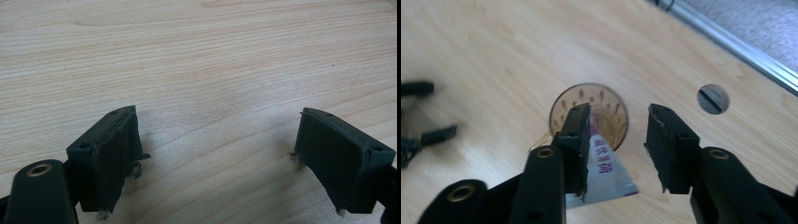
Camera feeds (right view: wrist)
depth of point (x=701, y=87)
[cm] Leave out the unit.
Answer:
31.6
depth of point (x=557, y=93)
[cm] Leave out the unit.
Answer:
31.0
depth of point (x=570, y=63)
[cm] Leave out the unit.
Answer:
32.3
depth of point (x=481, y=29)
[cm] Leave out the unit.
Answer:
33.7
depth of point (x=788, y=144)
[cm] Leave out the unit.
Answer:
29.4
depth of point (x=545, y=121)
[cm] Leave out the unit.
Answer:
29.9
